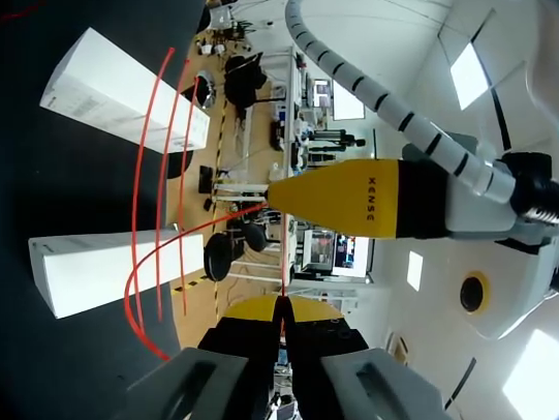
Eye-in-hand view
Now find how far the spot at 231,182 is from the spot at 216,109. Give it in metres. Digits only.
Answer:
0.76
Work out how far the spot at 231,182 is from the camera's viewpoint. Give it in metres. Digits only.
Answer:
2.10
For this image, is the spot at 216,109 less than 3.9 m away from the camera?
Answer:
Yep
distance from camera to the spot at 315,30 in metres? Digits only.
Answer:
2.06
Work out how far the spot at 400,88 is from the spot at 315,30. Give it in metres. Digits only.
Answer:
2.13
